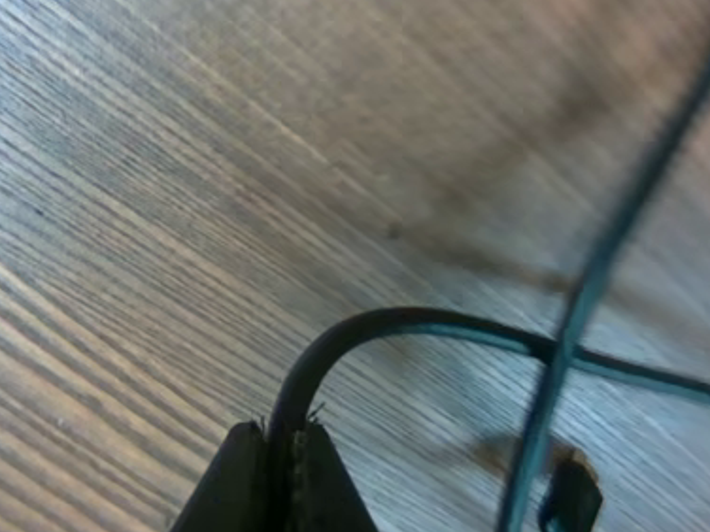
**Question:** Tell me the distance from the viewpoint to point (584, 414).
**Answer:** roughly 7.1 in

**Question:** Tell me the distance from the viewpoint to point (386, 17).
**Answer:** roughly 5.2 in

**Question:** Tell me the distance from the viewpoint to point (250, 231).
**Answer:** roughly 5.6 in

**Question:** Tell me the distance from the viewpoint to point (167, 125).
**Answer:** roughly 5.1 in

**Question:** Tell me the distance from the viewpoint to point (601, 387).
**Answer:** roughly 7.0 in

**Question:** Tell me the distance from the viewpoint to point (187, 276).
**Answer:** roughly 5.6 in

